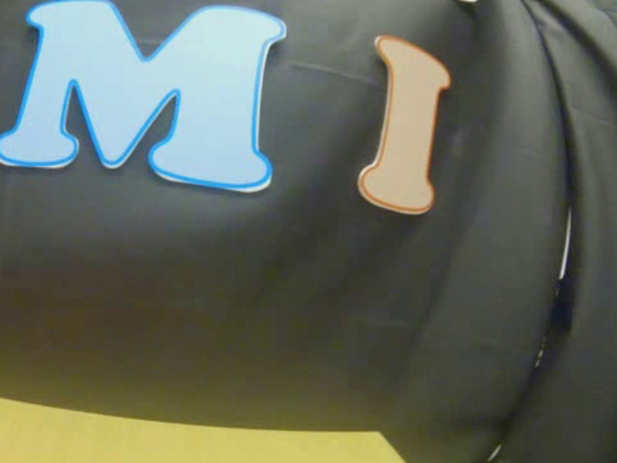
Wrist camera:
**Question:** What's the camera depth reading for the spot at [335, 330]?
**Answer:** 22.2 inches.

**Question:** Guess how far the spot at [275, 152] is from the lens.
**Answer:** 20.3 inches.

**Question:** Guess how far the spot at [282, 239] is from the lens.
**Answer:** 20.6 inches.

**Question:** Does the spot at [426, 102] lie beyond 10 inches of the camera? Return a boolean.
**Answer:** True

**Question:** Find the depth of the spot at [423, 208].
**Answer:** 23.8 inches.

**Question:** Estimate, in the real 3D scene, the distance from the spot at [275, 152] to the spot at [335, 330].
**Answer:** 11.1 inches.

